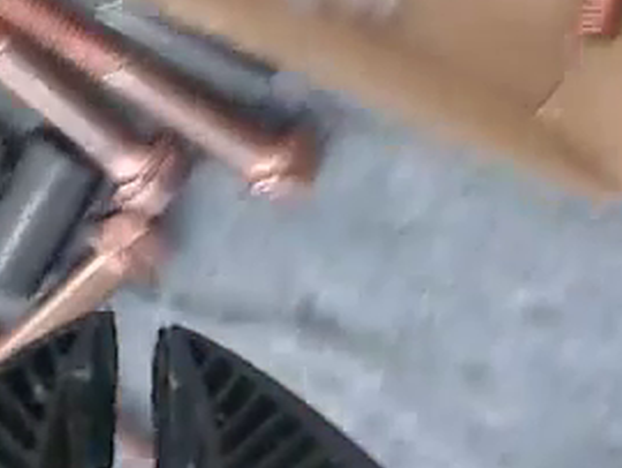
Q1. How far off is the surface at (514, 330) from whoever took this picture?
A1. 0.233 m

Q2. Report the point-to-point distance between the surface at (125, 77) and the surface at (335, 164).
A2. 0.047 m

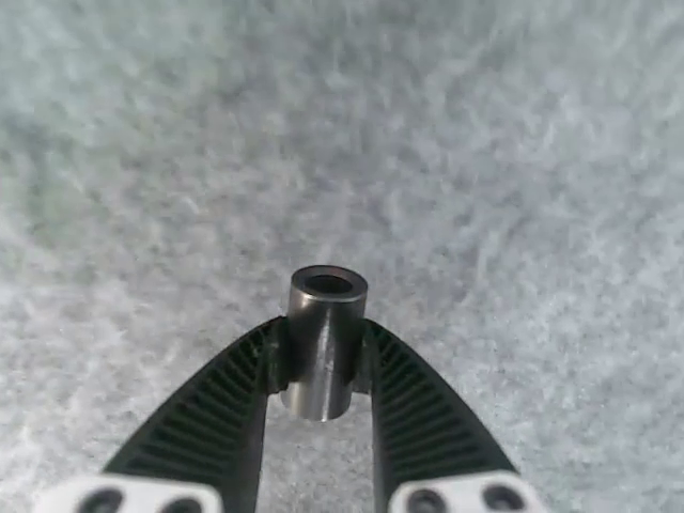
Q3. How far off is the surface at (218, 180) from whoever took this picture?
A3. 0.133 m

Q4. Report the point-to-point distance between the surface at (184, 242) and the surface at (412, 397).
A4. 0.081 m

